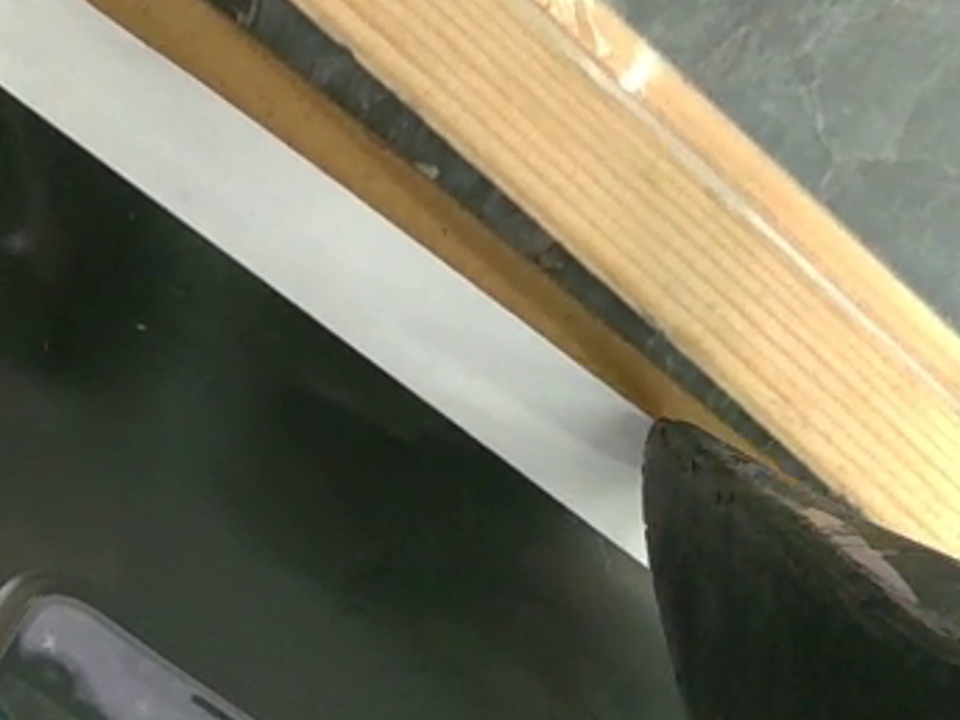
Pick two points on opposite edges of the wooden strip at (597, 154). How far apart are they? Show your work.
Actual span ≈ 2.3 cm
Endpoints: (539, 220), (673, 71)
Apparent span = √((673 - 539)² + (220 - 71)²) = 200 px
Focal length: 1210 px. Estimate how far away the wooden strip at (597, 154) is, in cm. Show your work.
Depth = focal length · actual span / apparent span = 1210 · 2.3 / 200 = 13.9 cm
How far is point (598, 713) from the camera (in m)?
0.168
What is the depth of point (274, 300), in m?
0.155
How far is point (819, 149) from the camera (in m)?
0.138
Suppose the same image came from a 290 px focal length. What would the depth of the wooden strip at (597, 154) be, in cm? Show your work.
Depth = focal length · actual span / apparent span = 290 · 2.3 / 200 = 3.3 cm
